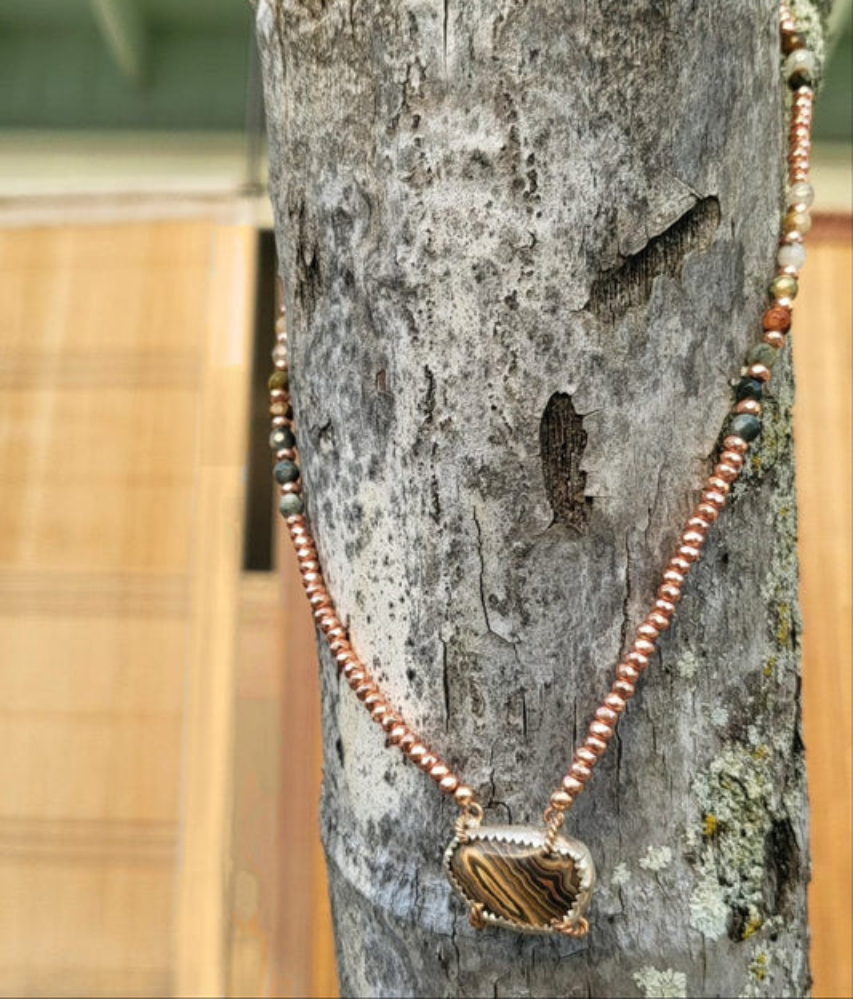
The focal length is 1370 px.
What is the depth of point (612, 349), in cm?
21.7
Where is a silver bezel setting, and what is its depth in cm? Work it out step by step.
Position in the image: (527, 841)
Edge pixels: (445, 855), (594, 882)
Size in pixels = √((594 - 445)² + (882 - 855)²) = 151 px
Actual size ≈ 2.5 cm
Distance from the camera = focal length × actual size / size in pixels = 1370 × 2.5 / 151 = 22.7 cm
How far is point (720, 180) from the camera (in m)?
0.217
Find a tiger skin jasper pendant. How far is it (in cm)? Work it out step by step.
Position in the image: (522, 879)
Edge pixels: (445, 855), (589, 898)
Size in pixels = √((589 - 445)² + (898 - 855)²) = 150 px
Actual size ≈ 2.4 cm
Distance from the camera = focal length × actual size / size in pixels = 1370 × 2.4 / 150 = 21.9 cm
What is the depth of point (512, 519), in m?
0.222
